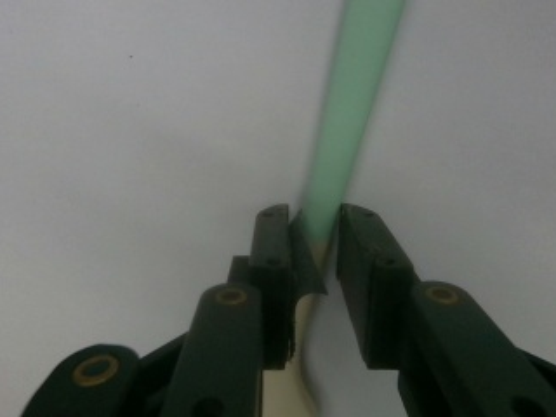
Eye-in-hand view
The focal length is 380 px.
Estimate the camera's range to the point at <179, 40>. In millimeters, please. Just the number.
110
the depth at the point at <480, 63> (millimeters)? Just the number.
100
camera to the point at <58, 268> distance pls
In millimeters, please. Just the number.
128
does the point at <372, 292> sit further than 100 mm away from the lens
no
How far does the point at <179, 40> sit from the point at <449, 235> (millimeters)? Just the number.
97
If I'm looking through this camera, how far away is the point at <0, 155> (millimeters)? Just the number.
124
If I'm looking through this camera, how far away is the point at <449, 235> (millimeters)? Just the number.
108
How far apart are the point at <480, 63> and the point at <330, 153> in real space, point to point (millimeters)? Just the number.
46
